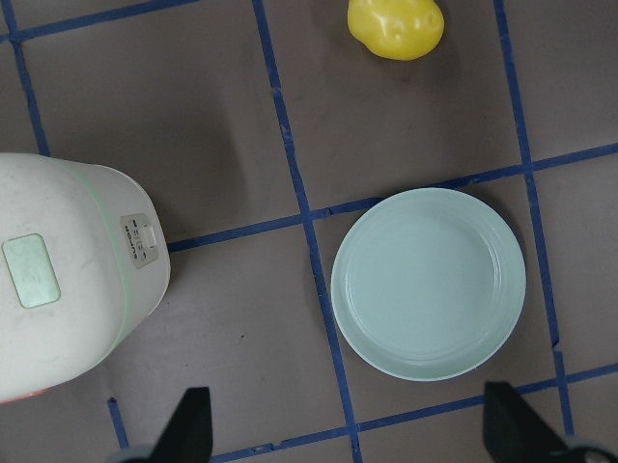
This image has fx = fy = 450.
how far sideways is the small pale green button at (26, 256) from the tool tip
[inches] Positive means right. -7.6
